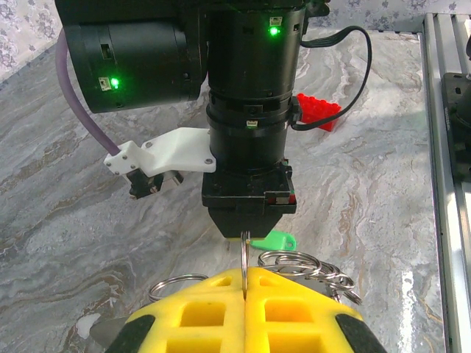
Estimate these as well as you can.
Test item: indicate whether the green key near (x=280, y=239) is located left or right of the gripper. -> right
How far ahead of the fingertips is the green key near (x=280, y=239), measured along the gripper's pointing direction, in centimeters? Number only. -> 16.0
